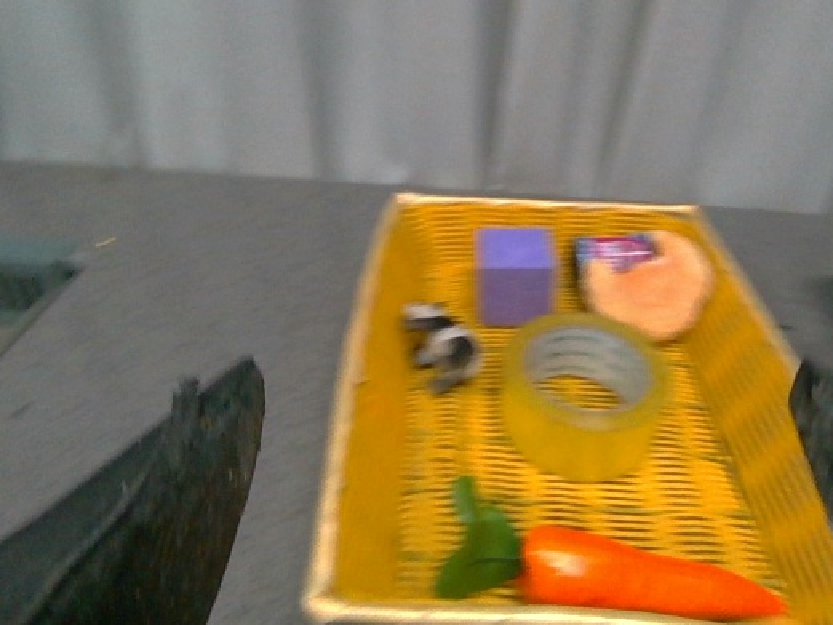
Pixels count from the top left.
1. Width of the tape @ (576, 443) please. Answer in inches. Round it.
Around 4 in
